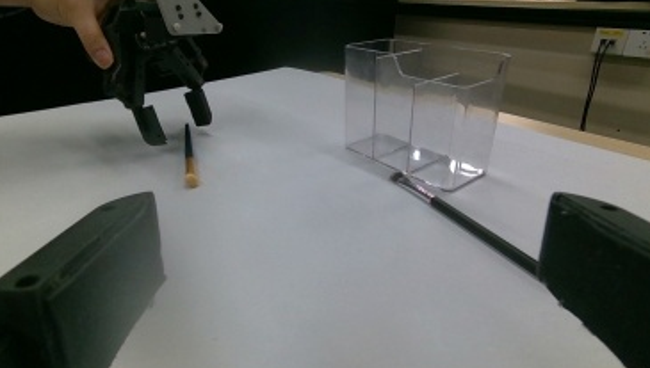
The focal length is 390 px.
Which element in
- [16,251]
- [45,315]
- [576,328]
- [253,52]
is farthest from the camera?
[253,52]

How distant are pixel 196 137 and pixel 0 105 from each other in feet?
1.908

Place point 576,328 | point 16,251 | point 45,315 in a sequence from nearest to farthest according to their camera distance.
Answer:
point 45,315, point 576,328, point 16,251

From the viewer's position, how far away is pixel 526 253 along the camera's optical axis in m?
0.240

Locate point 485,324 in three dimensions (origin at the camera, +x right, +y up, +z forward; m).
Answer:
(0.078, -0.069, 0.191)

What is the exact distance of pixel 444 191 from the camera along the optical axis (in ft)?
1.015

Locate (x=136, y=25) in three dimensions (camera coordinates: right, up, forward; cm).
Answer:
(-17.0, 14.3, 33.9)

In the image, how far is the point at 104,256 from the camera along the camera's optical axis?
0.205 feet

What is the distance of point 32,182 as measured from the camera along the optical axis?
0.333 m

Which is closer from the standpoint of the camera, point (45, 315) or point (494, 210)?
point (45, 315)

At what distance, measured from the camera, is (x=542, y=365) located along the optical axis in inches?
6.73

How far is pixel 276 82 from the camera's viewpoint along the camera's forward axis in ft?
2.078

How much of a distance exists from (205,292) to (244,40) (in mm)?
938

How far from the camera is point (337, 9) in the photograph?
121.9 centimetres

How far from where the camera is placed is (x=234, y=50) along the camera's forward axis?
101.0cm

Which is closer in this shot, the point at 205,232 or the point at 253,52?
the point at 205,232

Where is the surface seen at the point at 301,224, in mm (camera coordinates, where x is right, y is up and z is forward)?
(-16, -28, 270)

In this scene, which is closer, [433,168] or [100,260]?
[100,260]

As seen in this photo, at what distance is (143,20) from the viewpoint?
33.3cm

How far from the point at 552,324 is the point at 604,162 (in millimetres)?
229

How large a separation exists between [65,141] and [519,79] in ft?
4.907

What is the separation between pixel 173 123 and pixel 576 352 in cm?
43.7

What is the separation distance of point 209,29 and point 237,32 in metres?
0.701
